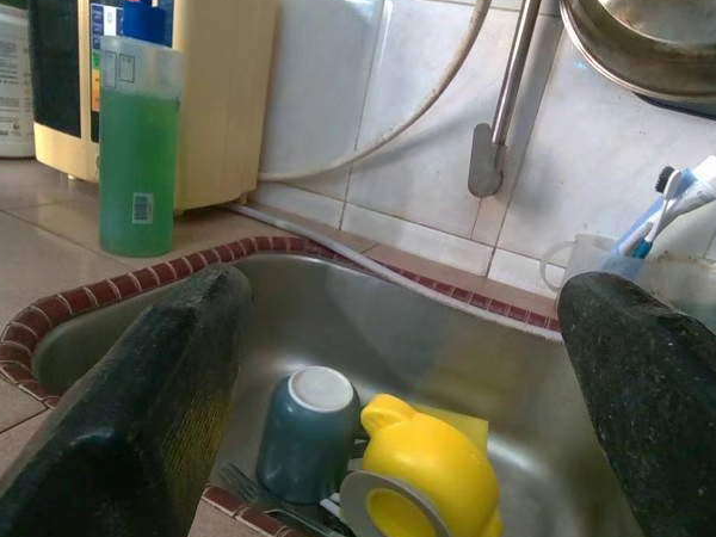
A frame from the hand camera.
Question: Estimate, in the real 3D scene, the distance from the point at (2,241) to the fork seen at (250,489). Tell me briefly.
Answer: Looks like 28.6 centimeters.

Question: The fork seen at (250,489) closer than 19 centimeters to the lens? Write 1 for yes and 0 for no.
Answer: 0

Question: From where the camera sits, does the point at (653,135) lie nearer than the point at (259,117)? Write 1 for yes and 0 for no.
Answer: 1

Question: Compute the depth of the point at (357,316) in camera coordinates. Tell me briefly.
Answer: The camera is 52.0 centimeters from the point at (357,316).

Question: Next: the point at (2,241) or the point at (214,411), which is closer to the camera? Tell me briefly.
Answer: The point at (214,411), I think.

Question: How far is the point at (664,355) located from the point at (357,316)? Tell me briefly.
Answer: Around 45.4 centimeters, point to point.

